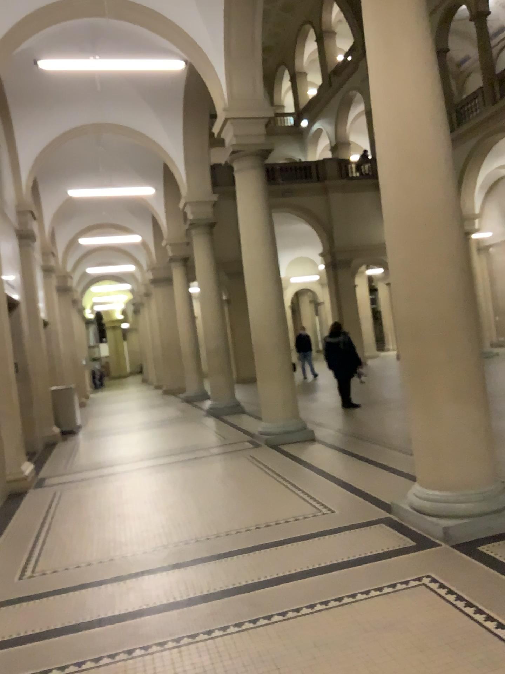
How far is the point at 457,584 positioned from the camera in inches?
119

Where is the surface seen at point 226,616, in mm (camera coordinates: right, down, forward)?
(-134, 1526, 2998)

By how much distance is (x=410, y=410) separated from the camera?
13.0ft

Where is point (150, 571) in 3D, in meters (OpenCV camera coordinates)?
(-0.67, 1.59, 3.70)

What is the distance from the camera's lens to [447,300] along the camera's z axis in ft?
12.7

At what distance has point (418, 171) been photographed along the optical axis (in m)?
3.87

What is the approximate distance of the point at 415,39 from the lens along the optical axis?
156 inches

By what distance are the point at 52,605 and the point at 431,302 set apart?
309 cm

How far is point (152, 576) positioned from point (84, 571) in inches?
21.8

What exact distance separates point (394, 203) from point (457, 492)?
2.05 m

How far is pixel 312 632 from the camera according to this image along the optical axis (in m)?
2.74

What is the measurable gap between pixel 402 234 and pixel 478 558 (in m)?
2.12

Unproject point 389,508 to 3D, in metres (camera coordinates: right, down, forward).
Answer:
(1.07, 1.39, 4.37)

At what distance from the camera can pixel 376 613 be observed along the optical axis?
9.29 feet

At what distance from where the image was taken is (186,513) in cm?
486

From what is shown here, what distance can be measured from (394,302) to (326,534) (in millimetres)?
1706

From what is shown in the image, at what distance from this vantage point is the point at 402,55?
3.93m

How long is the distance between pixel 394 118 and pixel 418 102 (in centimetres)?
19
